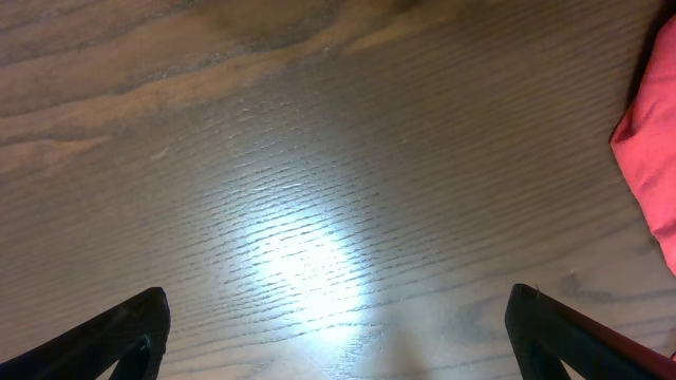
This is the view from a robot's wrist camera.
The depth of the surface at (298, 110) is 19 centimeters.
The offset in depth of the surface at (273, 285) relative to the surface at (427, 77) is 4 centimeters.
In camera coordinates, the surface at (120, 198) has a depth of 21 centimeters.
Going straight from the surface at (273, 285) to the surface at (120, 198) covers 11 centimeters.
Relative to the camera, the surface at (276, 231) sits at a depth of 22 centimeters.
The surface at (307, 217) is at a depth of 21 centimeters.
The image puts the surface at (527, 121) at a depth of 20 centimeters.
